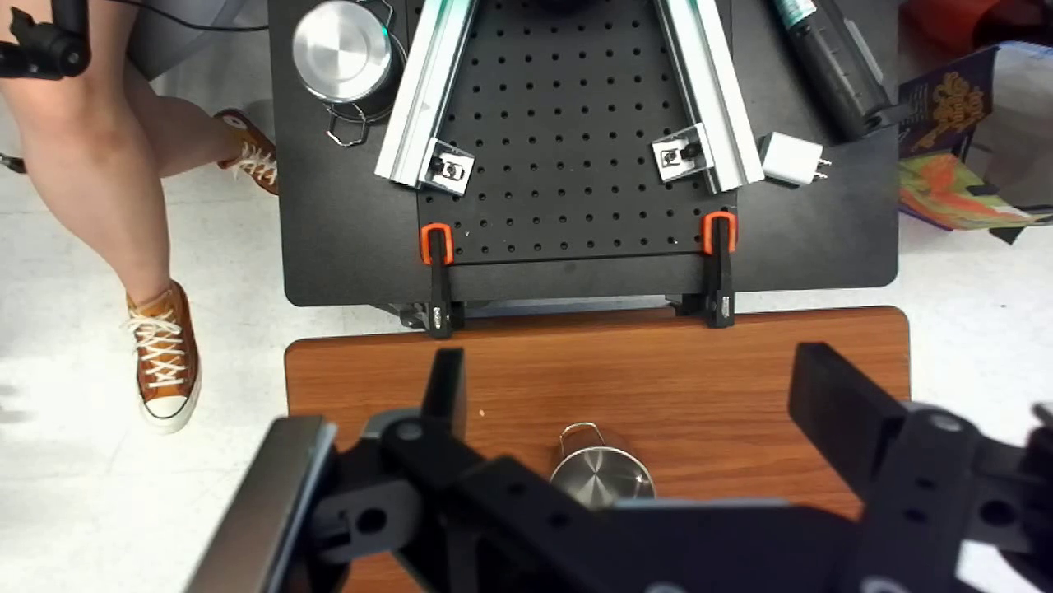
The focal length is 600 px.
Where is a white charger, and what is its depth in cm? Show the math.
Location: (792, 159)
Edge pixels: (759, 152), (818, 166)
Size in pixels = sqrt((818 - 759)^2 + (166 - 152)^2) = 61 px
Actual size: about 5.5 cm
Distance = focal length * actual size / size in pixels = 600 * 5.5 / 61 = 54.1 cm
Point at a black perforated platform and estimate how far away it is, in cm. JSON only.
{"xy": [568, 140], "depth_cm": 57.9}
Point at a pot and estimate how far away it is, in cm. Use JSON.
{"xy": [600, 477], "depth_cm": 57.2}
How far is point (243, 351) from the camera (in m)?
1.447
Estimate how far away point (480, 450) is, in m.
0.601
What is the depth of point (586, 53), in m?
0.574
